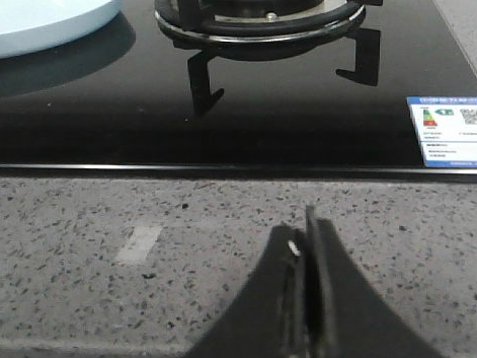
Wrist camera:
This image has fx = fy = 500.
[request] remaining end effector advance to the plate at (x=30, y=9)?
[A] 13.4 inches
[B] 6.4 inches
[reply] A
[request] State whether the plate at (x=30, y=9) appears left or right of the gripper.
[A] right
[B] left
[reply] B
